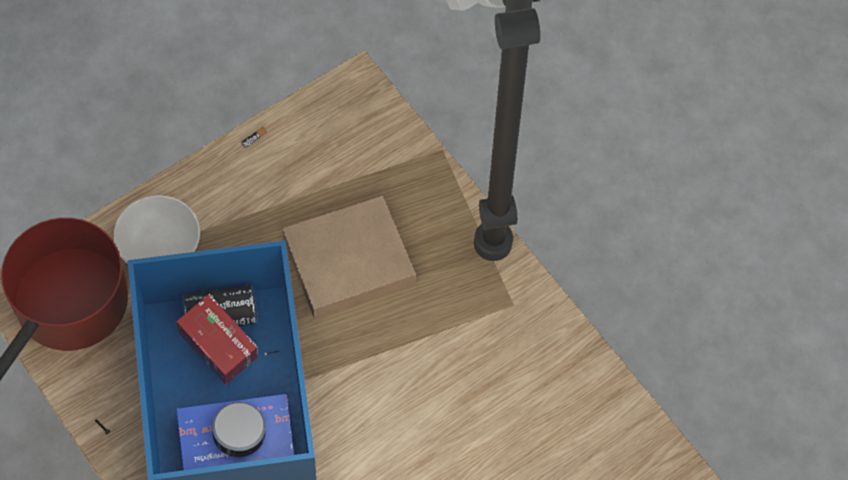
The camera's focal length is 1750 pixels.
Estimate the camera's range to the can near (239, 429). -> 2.8 metres.
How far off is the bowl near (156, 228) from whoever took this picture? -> 3.1 metres.
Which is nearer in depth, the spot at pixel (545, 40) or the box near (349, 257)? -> The box near (349, 257).
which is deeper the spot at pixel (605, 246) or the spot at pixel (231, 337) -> The spot at pixel (605, 246).
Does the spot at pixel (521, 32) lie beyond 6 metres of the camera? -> No.
